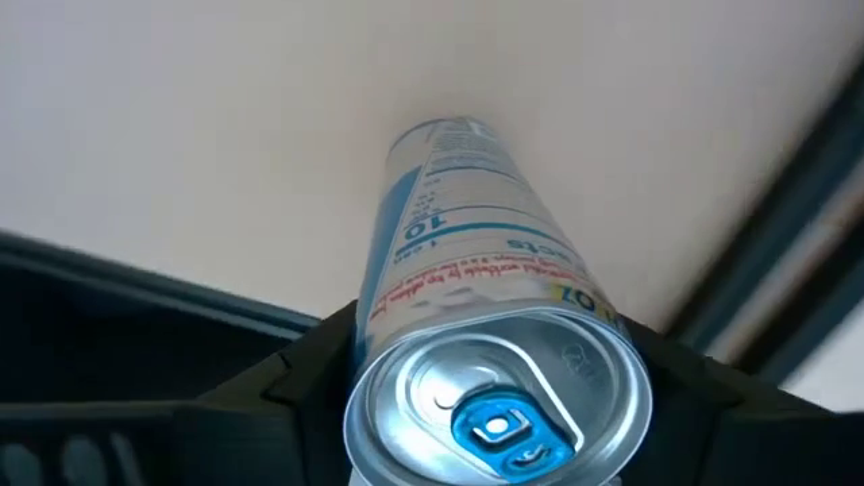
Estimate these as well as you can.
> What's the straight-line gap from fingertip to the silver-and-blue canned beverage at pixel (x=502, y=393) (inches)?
1.6
